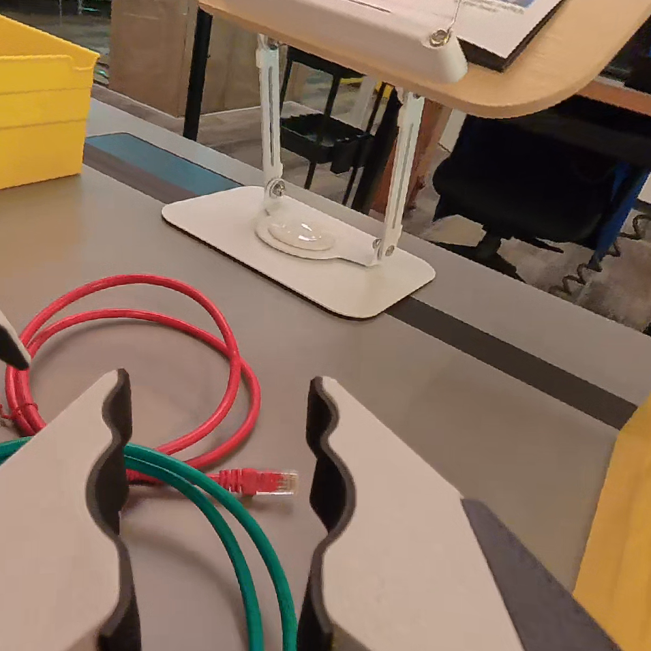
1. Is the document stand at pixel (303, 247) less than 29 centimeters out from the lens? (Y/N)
N
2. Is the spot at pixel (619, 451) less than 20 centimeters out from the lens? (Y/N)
N
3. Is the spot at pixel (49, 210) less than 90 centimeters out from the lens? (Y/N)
Y
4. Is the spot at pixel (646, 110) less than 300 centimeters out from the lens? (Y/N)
Y
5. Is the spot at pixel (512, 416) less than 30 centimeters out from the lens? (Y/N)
N
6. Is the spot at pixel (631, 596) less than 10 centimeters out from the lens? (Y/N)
N
